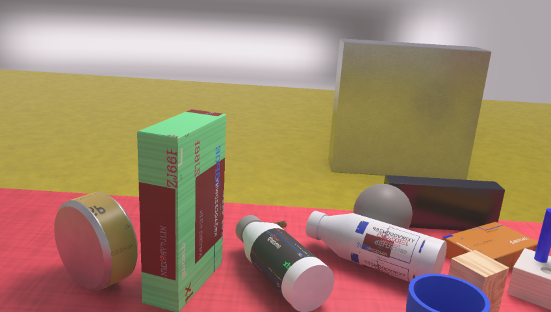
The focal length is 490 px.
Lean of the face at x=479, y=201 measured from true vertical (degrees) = 0
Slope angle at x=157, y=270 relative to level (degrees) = 90
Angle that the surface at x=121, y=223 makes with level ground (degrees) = 51
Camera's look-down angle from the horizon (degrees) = 18
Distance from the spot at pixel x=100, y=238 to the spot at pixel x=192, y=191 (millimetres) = 86
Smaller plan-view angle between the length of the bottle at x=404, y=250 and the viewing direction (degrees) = 58
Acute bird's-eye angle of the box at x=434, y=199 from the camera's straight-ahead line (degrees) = 90
